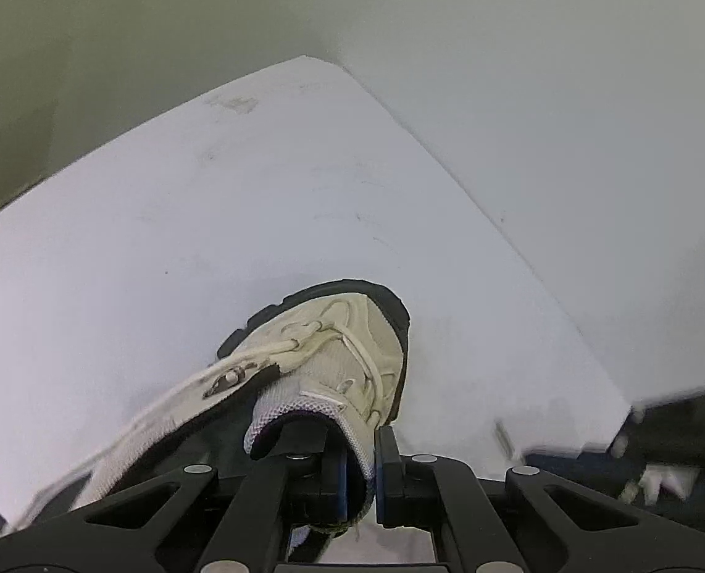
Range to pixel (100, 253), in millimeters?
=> Approx. 245mm
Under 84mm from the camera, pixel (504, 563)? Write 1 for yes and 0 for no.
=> 1
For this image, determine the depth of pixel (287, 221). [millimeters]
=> Approx. 340mm
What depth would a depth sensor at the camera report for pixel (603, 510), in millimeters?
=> Approx. 72mm
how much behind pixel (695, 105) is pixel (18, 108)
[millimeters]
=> Approx. 311mm
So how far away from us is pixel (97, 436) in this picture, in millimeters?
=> Approx. 201mm
